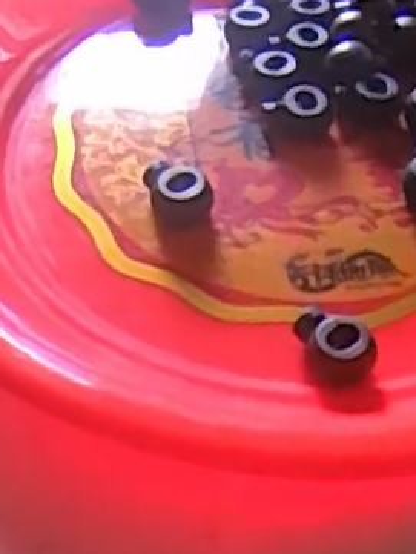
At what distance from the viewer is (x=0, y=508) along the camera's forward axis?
240 mm

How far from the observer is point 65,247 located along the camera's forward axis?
303mm

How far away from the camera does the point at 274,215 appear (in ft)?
1.010

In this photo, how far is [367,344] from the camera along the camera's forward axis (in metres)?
0.263

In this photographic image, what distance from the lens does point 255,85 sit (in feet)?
1.114

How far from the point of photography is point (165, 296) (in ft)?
0.949

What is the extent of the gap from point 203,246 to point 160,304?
0.86 inches

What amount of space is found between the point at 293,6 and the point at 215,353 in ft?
0.486

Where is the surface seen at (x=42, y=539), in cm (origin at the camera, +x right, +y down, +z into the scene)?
(-3.6, 5.6, 23.5)

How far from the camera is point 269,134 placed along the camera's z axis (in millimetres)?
328

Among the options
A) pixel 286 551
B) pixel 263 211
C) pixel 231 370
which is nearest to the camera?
pixel 286 551

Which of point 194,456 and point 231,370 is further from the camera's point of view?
point 231,370

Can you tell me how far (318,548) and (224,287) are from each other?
3.38 inches

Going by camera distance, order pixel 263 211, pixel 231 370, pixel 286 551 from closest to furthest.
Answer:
pixel 286 551, pixel 231 370, pixel 263 211

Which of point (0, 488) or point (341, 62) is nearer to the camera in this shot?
point (0, 488)

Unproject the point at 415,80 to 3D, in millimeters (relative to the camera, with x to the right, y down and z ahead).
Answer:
(69, -65, 333)

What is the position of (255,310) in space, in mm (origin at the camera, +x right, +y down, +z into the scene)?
(13, 9, 286)

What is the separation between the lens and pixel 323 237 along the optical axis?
30.0 cm

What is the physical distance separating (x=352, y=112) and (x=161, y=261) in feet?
0.270

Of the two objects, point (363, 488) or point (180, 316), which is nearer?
point (363, 488)

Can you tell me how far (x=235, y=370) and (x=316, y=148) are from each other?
8.4 cm

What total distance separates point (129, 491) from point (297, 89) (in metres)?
0.148

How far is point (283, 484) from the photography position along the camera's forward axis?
0.229 meters
